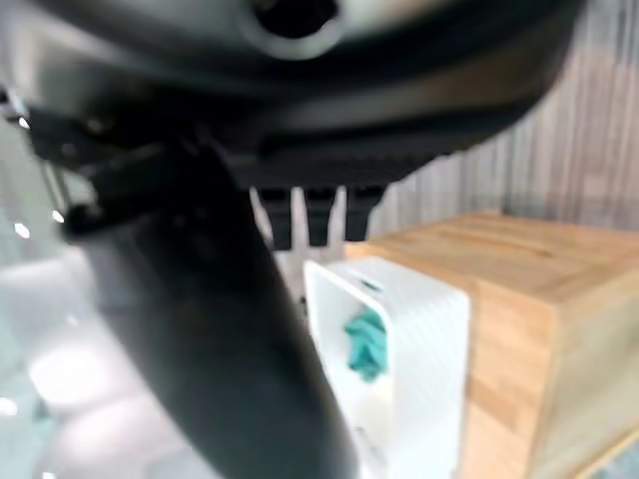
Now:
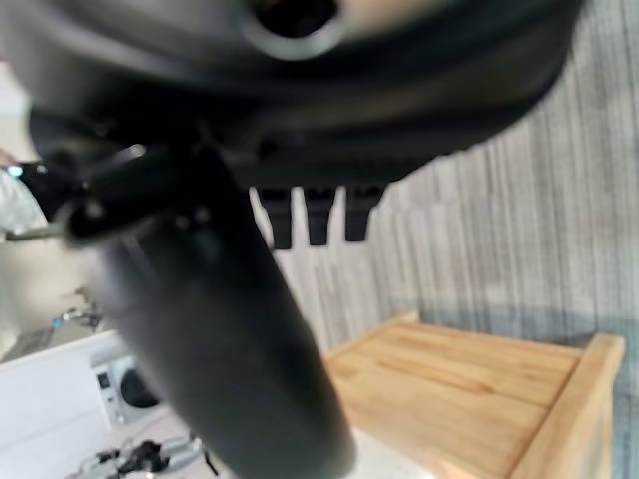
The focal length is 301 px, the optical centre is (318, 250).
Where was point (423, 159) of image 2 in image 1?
on the gripper
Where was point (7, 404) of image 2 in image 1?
hidden
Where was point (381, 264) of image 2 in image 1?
[470, 159]
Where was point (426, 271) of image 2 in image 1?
[519, 164]
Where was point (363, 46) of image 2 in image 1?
on the gripper
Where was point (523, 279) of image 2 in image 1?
[630, 170]
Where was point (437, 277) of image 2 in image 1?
[530, 171]
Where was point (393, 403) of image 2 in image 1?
[448, 256]
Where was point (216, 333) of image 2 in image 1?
on the gripper
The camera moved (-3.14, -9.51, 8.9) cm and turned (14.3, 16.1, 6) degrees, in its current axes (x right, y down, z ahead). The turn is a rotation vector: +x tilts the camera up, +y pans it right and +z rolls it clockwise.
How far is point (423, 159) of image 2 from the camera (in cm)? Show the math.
In image 1: it moves with the camera, so can't triangulate
Depth ~ 7.4 cm
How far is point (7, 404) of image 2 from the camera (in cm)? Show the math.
In image 1: hidden, so can't triangulate
Depth ~ 115.7 cm
